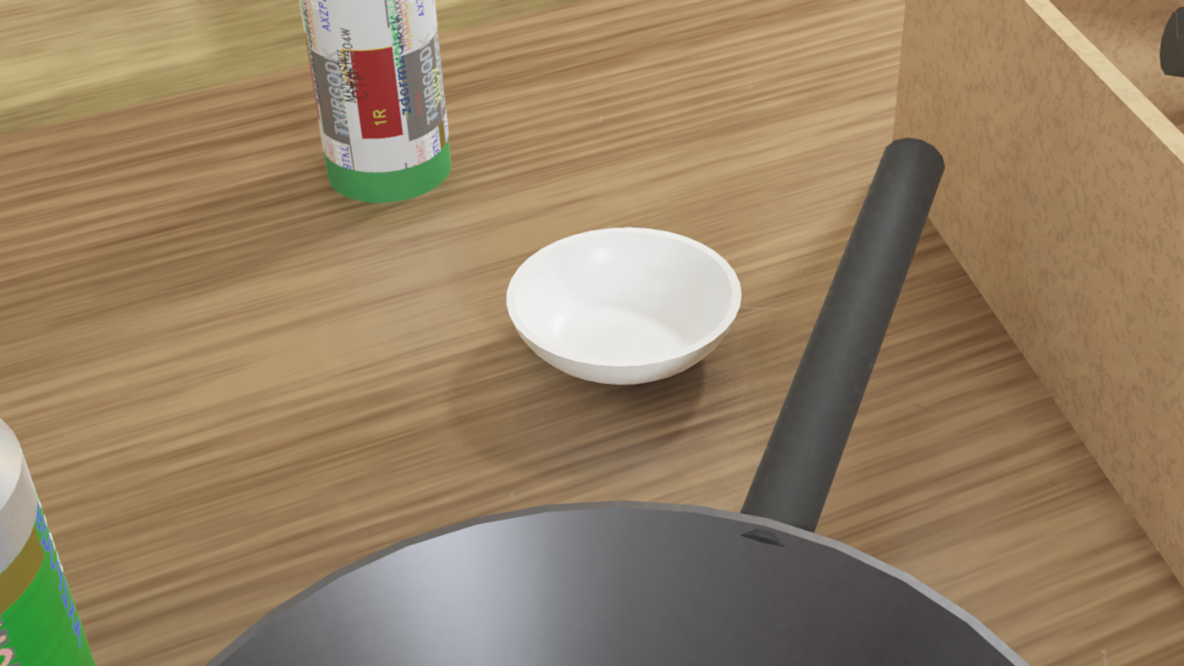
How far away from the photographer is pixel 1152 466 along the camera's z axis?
0.477 metres

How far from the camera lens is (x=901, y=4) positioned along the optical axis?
784 millimetres

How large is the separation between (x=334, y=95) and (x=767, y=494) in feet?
0.916

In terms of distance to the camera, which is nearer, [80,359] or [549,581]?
[549,581]

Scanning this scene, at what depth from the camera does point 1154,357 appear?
46.5 cm

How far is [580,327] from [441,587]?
6.38 inches

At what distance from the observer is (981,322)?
575mm

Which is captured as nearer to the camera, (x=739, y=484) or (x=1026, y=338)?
(x=739, y=484)

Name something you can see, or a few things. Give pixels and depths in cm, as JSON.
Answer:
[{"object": "bowl", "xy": [623, 304], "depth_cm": 58.5}]

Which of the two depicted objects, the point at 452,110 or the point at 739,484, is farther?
the point at 452,110

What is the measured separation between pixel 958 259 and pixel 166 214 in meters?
0.323

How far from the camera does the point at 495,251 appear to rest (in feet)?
2.044

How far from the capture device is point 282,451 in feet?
1.746

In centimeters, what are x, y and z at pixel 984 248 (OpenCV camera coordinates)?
(14.5, -3.1, 57.9)

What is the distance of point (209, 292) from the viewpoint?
608mm

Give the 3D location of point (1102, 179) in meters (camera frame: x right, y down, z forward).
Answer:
(0.156, -0.047, 0.481)

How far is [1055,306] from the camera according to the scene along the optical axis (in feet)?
1.729

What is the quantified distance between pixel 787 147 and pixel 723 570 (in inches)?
11.27
